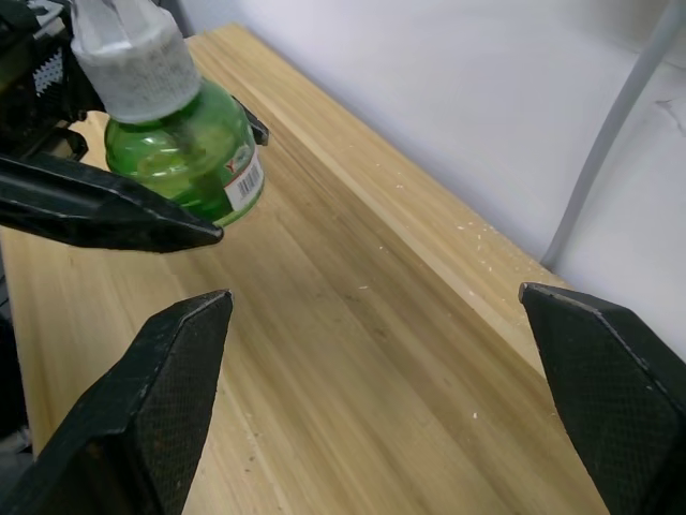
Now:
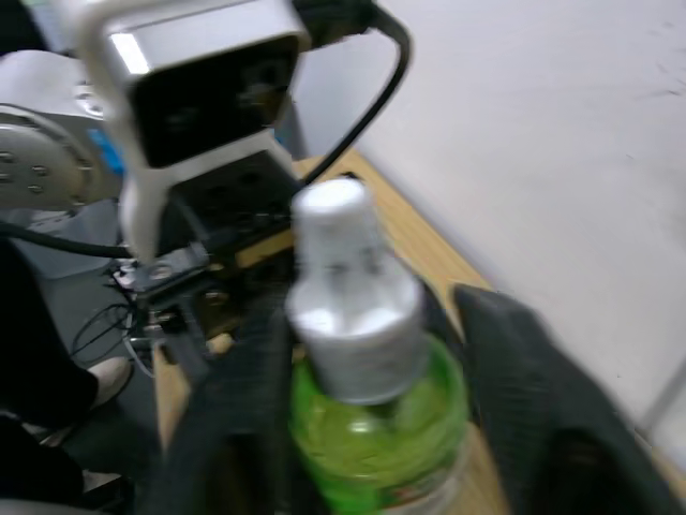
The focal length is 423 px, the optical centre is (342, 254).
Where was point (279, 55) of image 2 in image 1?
moved
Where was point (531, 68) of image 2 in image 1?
out of view
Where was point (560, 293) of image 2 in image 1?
[472, 144]
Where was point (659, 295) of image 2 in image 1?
[569, 116]
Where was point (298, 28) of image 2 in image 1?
out of view
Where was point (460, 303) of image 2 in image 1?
on the gripper
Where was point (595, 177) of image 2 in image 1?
out of view
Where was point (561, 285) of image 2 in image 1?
[473, 135]
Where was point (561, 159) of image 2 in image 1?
out of view
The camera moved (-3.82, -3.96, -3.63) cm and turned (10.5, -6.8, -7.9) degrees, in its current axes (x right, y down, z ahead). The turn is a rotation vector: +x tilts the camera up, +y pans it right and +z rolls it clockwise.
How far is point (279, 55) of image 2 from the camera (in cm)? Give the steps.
Same point in image 1: it moved, so can't triangulate
Depth by eye ≈ 9.8 cm
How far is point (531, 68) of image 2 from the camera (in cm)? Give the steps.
Same point in image 1: out of view, so can't triangulate
Depth by eye ≈ 29.1 cm
